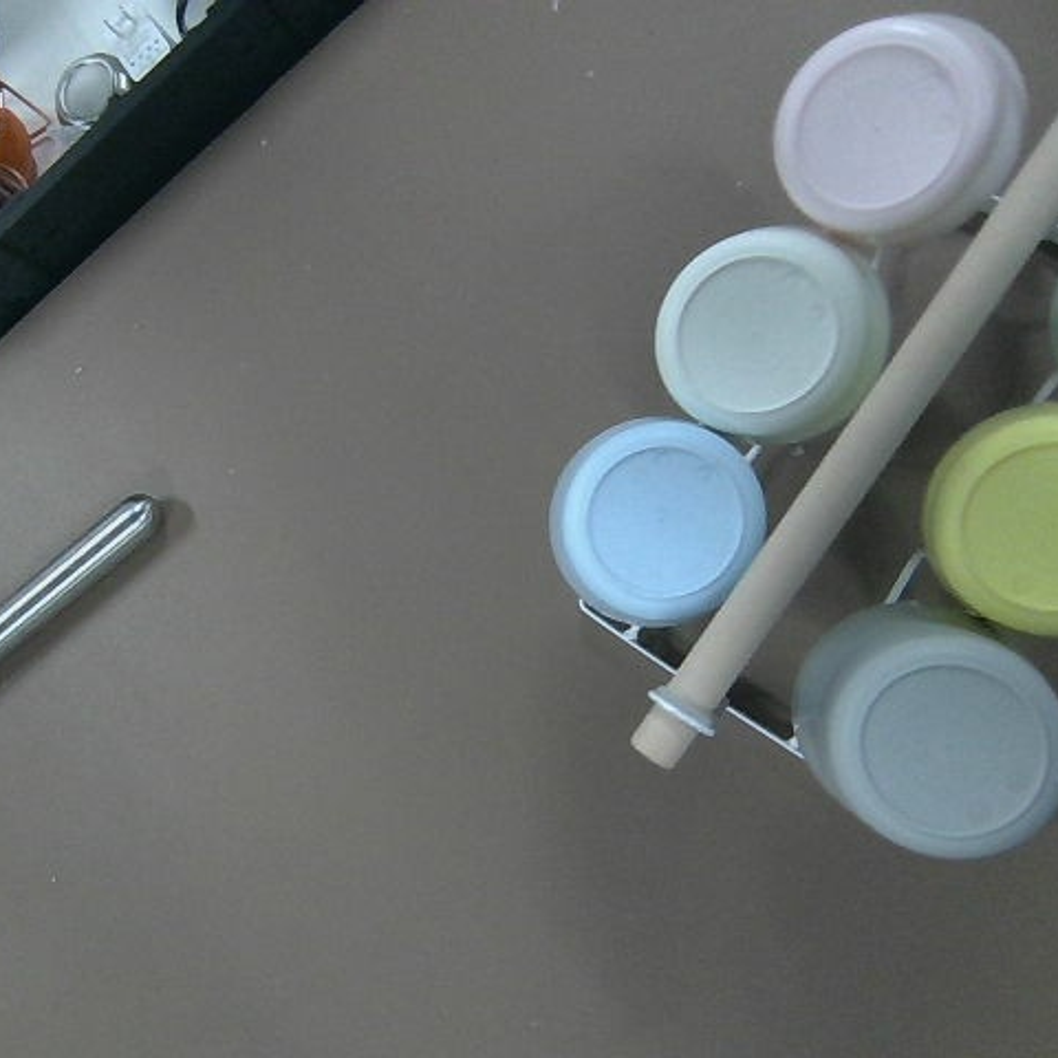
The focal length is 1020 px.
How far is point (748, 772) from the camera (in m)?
0.427
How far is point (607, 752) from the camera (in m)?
0.447
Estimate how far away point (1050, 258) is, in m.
0.408
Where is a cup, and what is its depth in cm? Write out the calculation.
Position in the image: (935, 732)
Endpoints: (868, 826), (994, 640)
Apparent span = sqrt((994 - 868)^2 + (826 - 640)^2) = 225 px
Real span: about 5.8 cm
Depth = focal length * real span / apparent span = 1020 * 5.8 / 225 = 26.3 cm
